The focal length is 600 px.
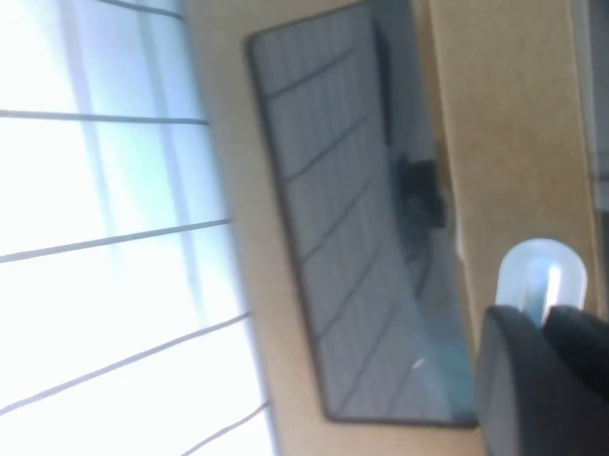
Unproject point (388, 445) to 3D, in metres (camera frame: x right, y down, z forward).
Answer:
(0.037, 0.097, 0.267)

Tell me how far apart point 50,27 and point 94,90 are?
0.028 m

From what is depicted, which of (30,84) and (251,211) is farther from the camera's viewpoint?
(251,211)

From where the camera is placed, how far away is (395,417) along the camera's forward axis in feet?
0.864

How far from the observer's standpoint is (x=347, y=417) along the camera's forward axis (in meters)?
0.277

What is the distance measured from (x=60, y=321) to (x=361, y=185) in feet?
0.424

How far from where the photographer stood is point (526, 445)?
0.238 feet

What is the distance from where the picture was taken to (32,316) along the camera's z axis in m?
0.219

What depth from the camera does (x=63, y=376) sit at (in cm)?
22.6

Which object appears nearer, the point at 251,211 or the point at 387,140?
the point at 387,140

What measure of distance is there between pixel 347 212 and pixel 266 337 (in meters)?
0.080

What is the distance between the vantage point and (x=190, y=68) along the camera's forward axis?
1.002 ft

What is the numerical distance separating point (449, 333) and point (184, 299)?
12.2 centimetres

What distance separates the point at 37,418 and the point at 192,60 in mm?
183

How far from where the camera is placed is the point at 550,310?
0.371ft

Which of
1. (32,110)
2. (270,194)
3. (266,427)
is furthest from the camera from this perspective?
(266,427)

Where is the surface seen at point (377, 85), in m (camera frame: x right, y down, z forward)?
(0.029, -0.056, 0.238)

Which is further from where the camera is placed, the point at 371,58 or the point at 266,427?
the point at 266,427

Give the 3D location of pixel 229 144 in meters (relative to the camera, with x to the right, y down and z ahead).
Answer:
(-0.035, -0.039, 0.279)

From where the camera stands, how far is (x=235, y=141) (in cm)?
27.7

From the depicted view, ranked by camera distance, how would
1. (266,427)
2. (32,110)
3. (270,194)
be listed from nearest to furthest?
1. (32,110)
2. (270,194)
3. (266,427)

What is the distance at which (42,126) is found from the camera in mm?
232

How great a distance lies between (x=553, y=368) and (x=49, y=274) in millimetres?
190
